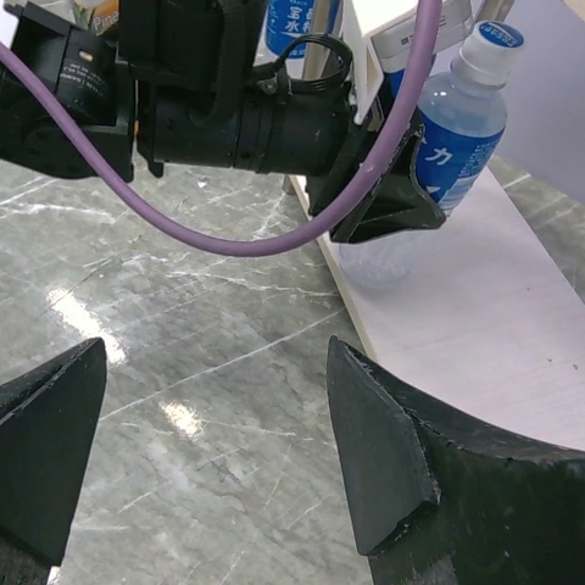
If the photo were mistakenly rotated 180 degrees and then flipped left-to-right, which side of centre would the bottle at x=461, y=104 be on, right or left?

right

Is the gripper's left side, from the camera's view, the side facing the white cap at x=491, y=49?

no

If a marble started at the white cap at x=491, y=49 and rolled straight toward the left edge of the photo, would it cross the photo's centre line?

yes

